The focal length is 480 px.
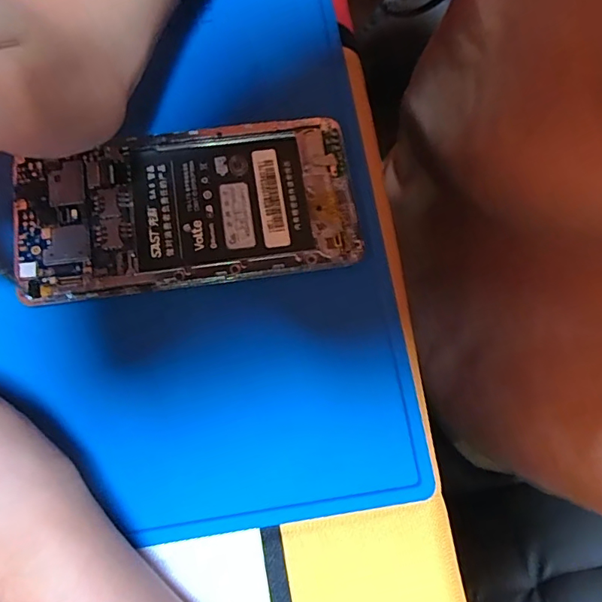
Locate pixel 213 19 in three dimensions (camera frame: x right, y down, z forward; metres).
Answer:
(-0.043, -0.138, 0.238)

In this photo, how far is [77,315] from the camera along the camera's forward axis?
190 mm

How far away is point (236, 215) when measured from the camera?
20.7cm

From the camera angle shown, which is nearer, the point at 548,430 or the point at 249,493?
the point at 249,493

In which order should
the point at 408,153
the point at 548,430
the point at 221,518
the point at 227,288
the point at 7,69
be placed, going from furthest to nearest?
the point at 408,153 > the point at 548,430 > the point at 227,288 > the point at 221,518 > the point at 7,69

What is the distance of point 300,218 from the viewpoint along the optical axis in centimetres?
20.8

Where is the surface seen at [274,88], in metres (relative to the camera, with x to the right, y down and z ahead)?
(-0.013, -0.101, 0.233)

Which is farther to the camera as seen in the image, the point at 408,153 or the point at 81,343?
the point at 408,153

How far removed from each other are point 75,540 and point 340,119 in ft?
0.64

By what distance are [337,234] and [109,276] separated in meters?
0.10

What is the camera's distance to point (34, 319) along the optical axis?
0.19m

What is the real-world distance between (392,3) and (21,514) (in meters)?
0.63

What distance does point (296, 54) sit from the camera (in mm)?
240

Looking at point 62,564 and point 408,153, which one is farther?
point 408,153

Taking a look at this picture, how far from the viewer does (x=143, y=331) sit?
0.19 meters

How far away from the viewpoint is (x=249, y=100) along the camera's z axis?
0.23 metres

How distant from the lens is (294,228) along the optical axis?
8.15 inches

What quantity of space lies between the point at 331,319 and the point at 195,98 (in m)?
0.12

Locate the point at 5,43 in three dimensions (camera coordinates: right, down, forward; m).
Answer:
(-0.075, -0.065, 0.120)

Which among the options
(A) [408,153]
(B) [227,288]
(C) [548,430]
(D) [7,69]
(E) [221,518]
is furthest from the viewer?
(A) [408,153]

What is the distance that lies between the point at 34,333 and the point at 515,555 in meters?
0.42

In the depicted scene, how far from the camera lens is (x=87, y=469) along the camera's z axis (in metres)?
0.18

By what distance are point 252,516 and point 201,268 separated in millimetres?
98
